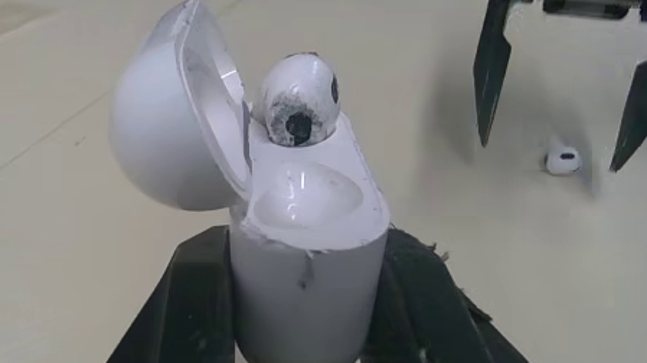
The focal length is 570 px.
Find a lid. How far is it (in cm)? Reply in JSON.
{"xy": [180, 113], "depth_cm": 6.6}
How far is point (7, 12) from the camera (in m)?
0.511
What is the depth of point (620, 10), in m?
0.239
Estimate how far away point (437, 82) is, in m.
0.370
